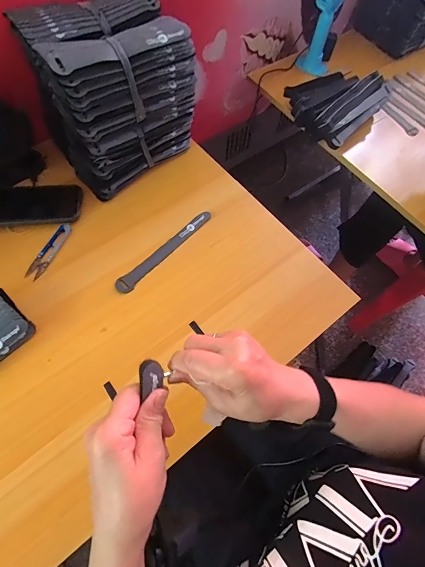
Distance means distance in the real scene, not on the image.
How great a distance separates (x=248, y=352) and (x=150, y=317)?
23.7 centimetres

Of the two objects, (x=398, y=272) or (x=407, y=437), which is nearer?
(x=407, y=437)

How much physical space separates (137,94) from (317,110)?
38.8 cm

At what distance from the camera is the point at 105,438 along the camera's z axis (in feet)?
0.805

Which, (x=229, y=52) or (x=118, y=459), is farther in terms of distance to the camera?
(x=229, y=52)

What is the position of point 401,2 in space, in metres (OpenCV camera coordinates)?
(0.455, -0.678, 0.761)

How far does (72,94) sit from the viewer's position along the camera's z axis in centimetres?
40.6

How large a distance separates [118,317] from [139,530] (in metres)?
0.276

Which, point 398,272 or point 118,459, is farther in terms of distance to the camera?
point 398,272

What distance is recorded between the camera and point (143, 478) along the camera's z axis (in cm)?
24.2

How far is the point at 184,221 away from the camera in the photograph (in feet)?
1.752

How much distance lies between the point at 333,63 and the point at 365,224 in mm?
538

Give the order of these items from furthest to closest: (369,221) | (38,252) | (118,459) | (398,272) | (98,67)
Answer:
1. (398,272)
2. (369,221)
3. (38,252)
4. (98,67)
5. (118,459)

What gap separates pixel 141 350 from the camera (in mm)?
463

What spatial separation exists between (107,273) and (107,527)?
328 millimetres

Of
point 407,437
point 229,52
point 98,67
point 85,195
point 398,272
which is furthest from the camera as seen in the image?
point 398,272

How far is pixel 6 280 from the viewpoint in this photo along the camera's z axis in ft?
1.548

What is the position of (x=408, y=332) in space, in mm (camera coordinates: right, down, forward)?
(654, 163, 1054)

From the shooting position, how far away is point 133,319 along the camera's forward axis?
0.469m

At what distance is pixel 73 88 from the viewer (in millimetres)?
402

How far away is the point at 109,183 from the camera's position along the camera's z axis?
52.5 cm

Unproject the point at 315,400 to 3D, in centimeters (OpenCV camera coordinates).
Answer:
(10.0, 11.3, 30.5)

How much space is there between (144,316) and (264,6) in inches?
28.48
